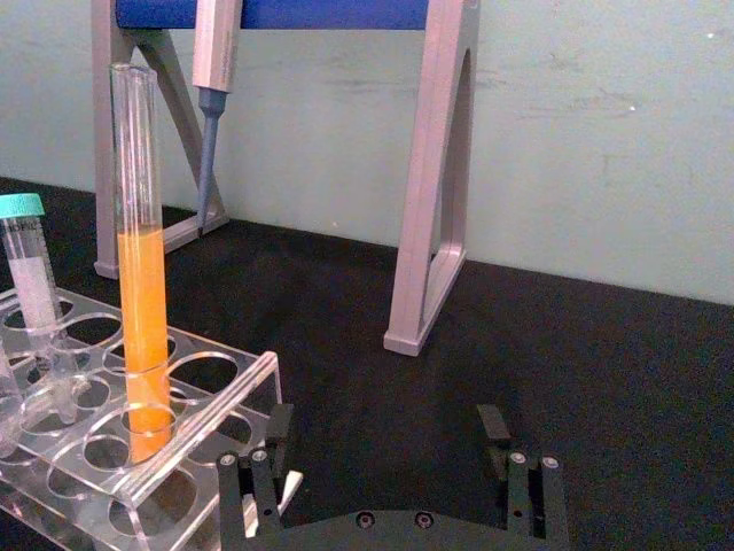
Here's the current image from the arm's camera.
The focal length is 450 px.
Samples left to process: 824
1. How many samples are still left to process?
There are 824 samples left to process.
2. Please tell me the depth of the spot at pixel (516, 371) as seen from the camera. (in centimeters) No need to be exact. Number only.
30
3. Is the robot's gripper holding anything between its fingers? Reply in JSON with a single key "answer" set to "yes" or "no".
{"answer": "no"}
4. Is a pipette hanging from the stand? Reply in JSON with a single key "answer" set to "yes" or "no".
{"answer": "yes"}
5. Estimate the real-world distance between the spot at pixel (225, 341) and the spot at pixel (291, 279). (in centimeters) No need to be exact. Number only.
10
6. Compare the depth of the spot at pixel (373, 127) and the test tube at (140, 230). Which is farther?
spot at pixel (373, 127)
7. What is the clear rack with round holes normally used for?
It is normally used to hold tubes upright.
8. closer to camera: the spot at pixel (306, 355) or the spot at pixel (291, 279)?
spot at pixel (306, 355)
